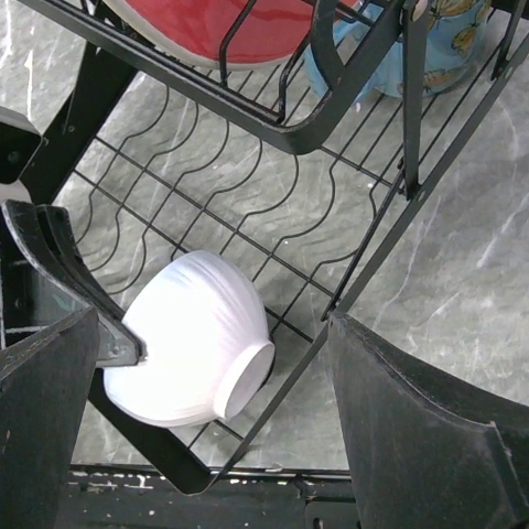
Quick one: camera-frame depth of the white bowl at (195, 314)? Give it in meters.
0.271

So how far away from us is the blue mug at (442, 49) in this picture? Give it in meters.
0.291

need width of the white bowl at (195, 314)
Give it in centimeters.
9.3

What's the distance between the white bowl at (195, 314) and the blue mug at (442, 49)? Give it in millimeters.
220

